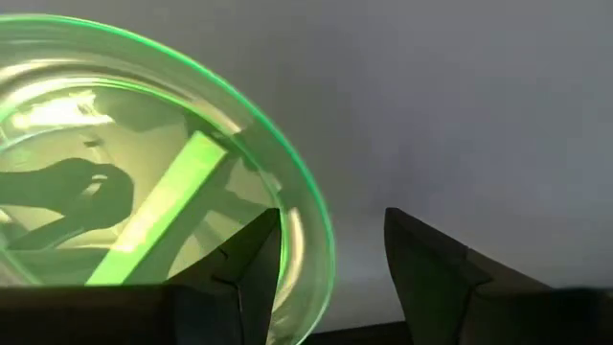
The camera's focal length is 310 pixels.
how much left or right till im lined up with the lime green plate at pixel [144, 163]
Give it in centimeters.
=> 7.0 to the left
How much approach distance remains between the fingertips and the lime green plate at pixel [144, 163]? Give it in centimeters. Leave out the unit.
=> 1.2
